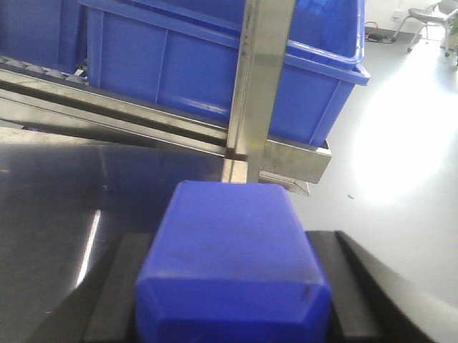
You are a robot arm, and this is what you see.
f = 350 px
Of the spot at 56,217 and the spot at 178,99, the spot at 56,217 is lower.
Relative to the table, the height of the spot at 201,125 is 26 millimeters.
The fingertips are 229 millimeters off the table.
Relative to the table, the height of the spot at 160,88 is 69 millimeters.
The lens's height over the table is 320 millimeters.
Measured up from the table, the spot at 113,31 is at 153 millimeters.
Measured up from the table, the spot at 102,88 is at 53 millimeters.
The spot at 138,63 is 107 millimeters above the table.
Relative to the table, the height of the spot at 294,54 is 162 millimeters.
